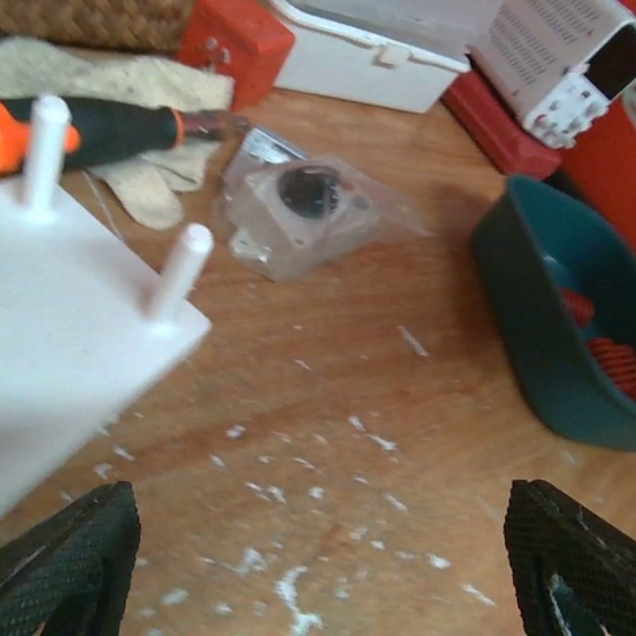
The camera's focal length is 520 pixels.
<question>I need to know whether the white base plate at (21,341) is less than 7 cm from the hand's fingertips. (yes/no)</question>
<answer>No.</answer>
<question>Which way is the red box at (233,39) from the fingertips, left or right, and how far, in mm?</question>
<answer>65 mm left.</answer>
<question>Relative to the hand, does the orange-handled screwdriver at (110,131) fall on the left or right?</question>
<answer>Left.</answer>
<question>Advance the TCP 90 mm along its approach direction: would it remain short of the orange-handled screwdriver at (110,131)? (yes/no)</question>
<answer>Yes.</answer>
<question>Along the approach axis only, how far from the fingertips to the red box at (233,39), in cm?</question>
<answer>Roughly 34.7 cm.</answer>
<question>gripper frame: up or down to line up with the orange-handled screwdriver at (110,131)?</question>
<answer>Up.</answer>
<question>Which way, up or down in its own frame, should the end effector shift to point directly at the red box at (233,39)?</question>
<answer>Up.</answer>
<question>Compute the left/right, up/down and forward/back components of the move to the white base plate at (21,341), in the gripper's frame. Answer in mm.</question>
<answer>121 mm left / 24 mm down / 111 mm forward.</answer>
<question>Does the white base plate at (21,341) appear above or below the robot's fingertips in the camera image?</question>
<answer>Above.</answer>
